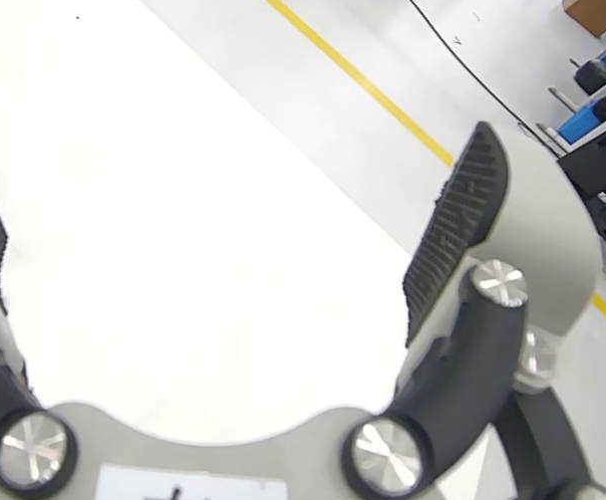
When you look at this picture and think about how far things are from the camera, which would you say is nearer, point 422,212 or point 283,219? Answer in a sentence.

Point 283,219 is in front.

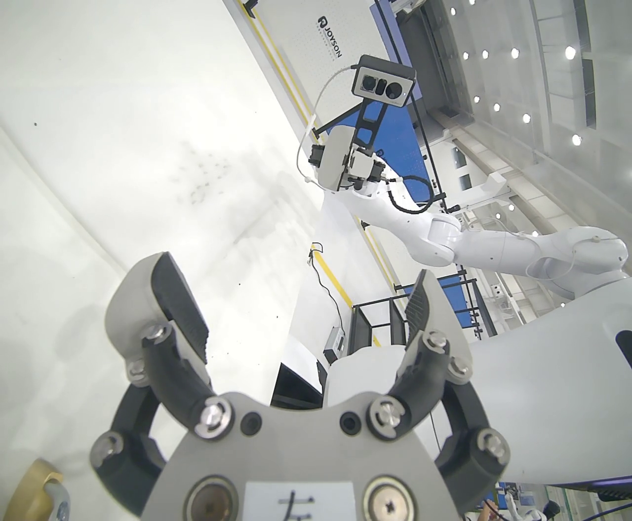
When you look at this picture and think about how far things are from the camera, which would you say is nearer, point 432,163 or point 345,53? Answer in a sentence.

Point 345,53 is in front.

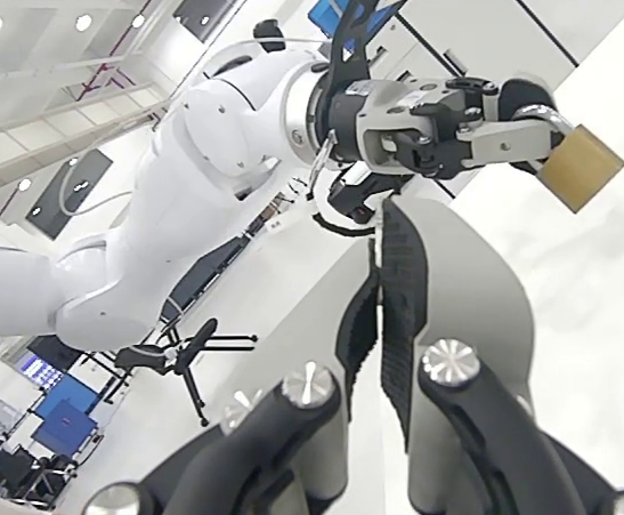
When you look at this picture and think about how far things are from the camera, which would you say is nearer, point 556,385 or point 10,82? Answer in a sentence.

Point 556,385 is in front.

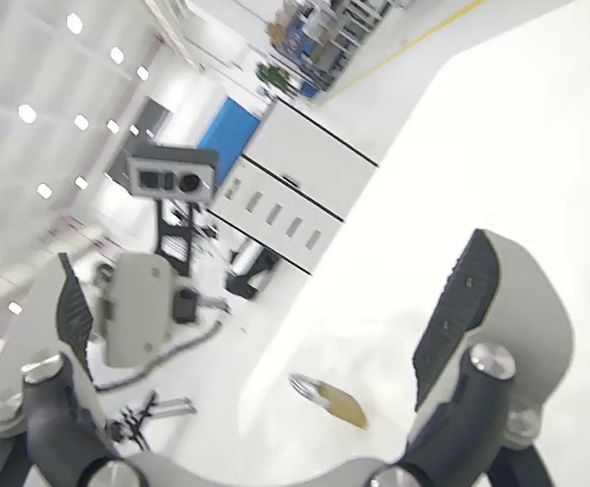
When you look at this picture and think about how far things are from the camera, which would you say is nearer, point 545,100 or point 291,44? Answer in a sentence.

Point 545,100 is in front.

